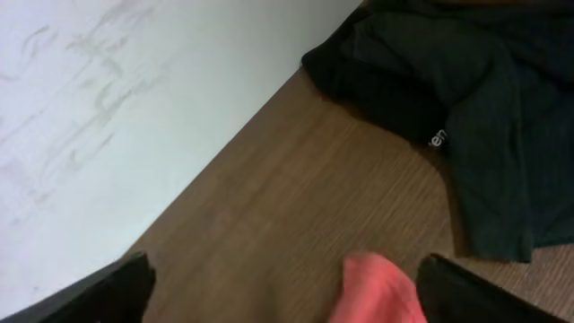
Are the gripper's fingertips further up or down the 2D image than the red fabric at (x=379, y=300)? up
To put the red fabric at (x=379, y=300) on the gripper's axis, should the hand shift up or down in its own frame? down
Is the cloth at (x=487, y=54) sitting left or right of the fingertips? right
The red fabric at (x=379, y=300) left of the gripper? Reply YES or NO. NO
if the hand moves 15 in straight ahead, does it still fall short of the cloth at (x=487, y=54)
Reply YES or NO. NO
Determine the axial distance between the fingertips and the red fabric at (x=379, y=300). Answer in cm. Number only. 8.0
